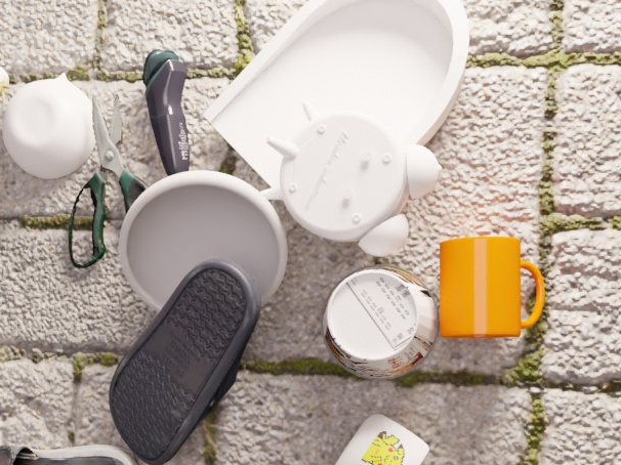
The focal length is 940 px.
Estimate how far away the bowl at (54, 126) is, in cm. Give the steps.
Edge pixels: (58, 76), (57, 178)
True size: about 11.7 cm
Size in the image = sqrt((58 - 57)^2 + (178 - 76)^2) = 102 px
Distance from the camera = focal length * true size / size in the image = 940 * 11.7 / 102 = 107.8 cm
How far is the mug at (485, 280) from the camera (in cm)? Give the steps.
Edge pixels: (439, 286), (544, 286)
True size: about 10.5 cm
Size in the image = 544 - 439 = 105 px
Distance from the camera = focal length * true size / size in the image = 940 * 10.5 / 105 = 94.0 cm
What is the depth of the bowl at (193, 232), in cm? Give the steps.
Edge pixels: (118, 241), (286, 241)
True size: about 17.9 cm
Size in the image = 286 - 118 = 168 px
Distance from the camera = focal length * true size / size in the image = 940 * 17.9 / 168 = 100.2 cm
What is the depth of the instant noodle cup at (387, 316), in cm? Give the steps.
Edge pixels: (322, 321), (438, 321)
True size: about 11.6 cm
Size in the image = 438 - 322 = 116 px
Distance from the camera = focal length * true size / size in the image = 940 * 11.6 / 116 = 94.0 cm
